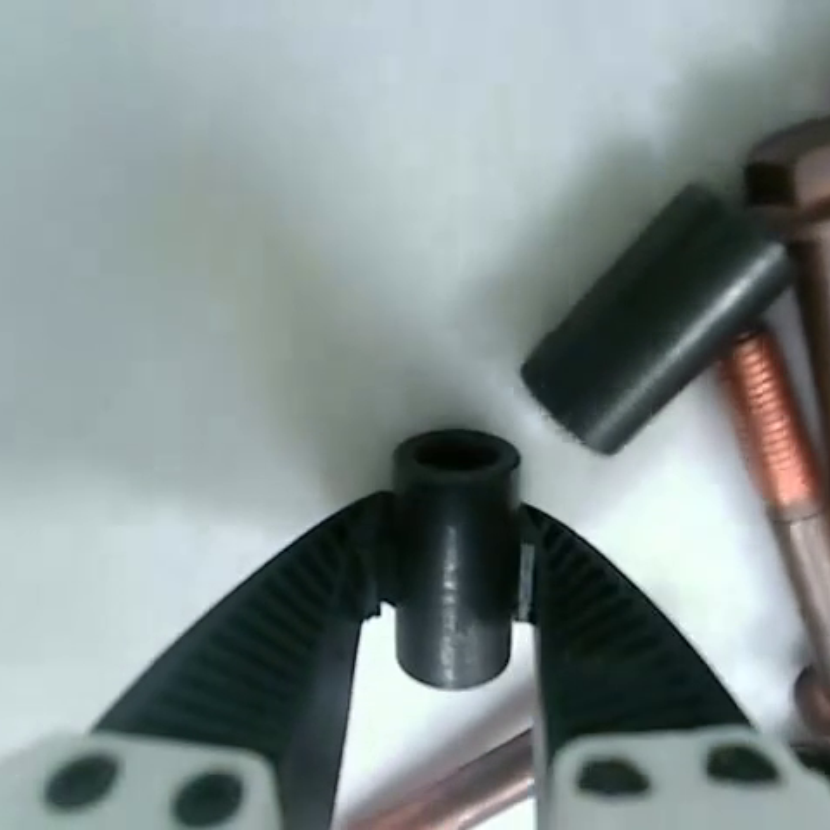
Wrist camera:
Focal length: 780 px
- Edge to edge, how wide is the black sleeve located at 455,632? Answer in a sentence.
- To fit around the black sleeve located at 455,632, the fingers should spread 0.020 metres.
